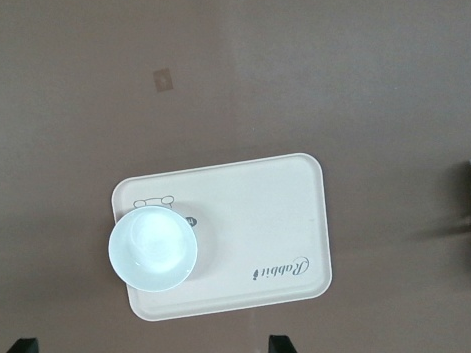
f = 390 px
distance camera to the white bowl at pixel (153, 242) - 22.0 in
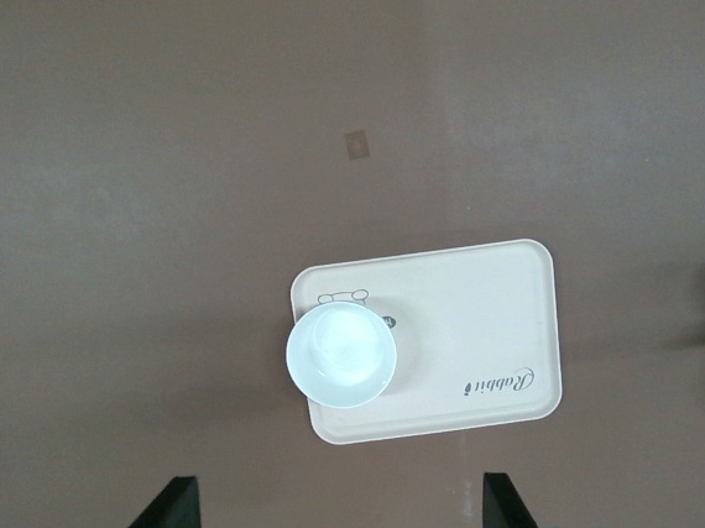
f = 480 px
distance camera to the white bowl at pixel (340, 345) - 22.0 in
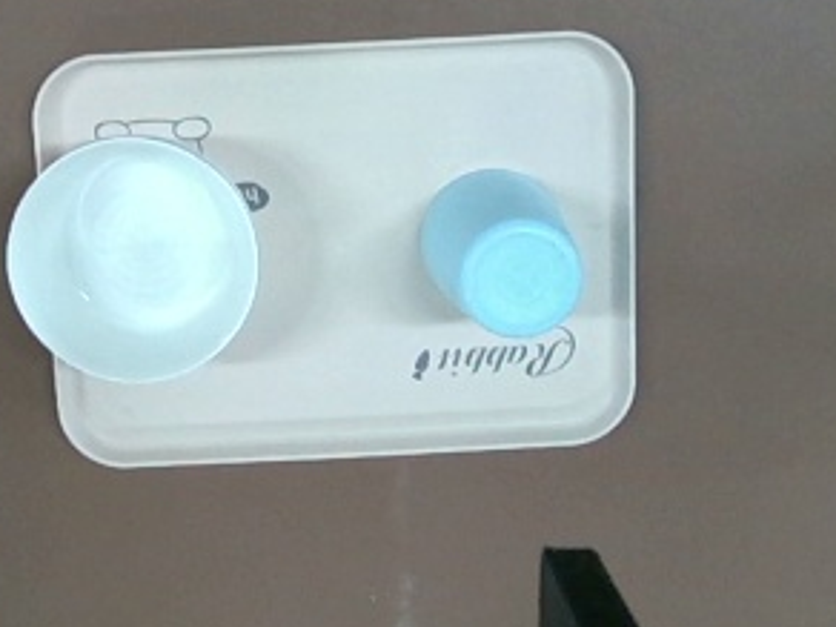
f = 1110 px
distance camera to the white bowl at pixel (135, 247) - 22.3 in
